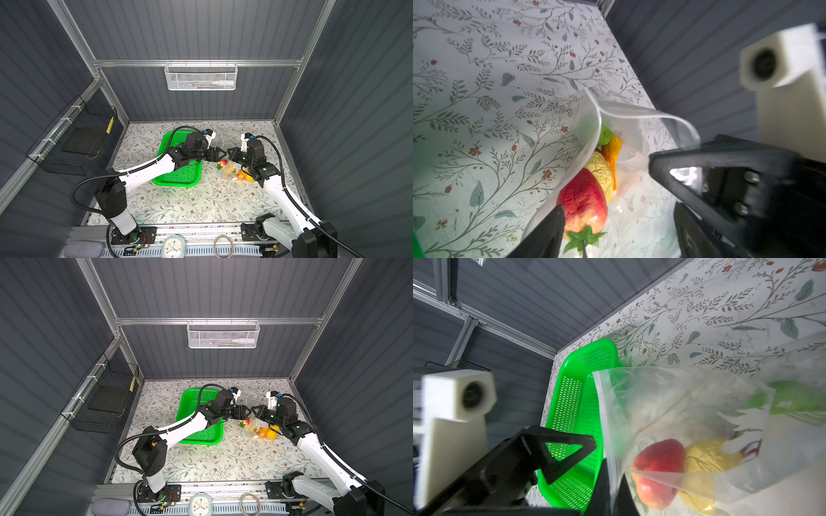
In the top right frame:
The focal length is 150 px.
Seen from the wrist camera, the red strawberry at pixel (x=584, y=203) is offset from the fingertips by 4 cm to the left.
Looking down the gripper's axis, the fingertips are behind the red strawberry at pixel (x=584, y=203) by 4 cm.
